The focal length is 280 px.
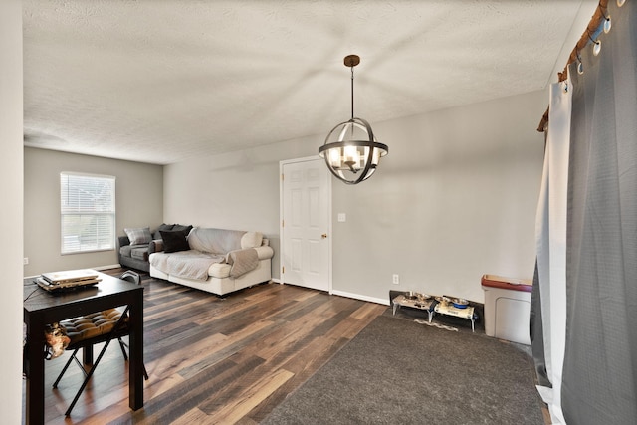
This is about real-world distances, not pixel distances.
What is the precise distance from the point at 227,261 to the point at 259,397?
2412mm

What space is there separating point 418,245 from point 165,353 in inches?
112

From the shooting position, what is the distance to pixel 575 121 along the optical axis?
4.78ft

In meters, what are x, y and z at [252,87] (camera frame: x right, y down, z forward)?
(-0.63, -1.19, 2.62)

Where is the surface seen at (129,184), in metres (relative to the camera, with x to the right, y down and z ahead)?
(-4.20, -0.62, 6.13)

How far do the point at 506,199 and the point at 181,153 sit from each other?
17.9 ft

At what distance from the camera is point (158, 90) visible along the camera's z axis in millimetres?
2660

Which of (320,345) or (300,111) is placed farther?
(300,111)

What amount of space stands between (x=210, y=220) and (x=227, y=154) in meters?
1.43

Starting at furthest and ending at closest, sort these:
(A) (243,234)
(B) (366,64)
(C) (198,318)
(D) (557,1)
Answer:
(A) (243,234), (C) (198,318), (B) (366,64), (D) (557,1)

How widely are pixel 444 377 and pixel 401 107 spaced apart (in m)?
2.67

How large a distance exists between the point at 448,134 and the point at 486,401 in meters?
2.57

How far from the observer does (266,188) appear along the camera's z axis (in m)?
4.81

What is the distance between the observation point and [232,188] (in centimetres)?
532

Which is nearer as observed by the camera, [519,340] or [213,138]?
[519,340]

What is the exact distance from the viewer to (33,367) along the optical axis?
1.34 metres

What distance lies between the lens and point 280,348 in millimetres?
2484

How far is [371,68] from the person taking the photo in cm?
229

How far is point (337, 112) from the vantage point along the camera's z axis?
3.30 meters

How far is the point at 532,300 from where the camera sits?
2.14m

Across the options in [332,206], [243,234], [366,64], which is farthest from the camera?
[243,234]

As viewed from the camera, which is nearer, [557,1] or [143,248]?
[557,1]

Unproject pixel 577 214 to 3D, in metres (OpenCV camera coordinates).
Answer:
(1.29, 0.01, 1.37)
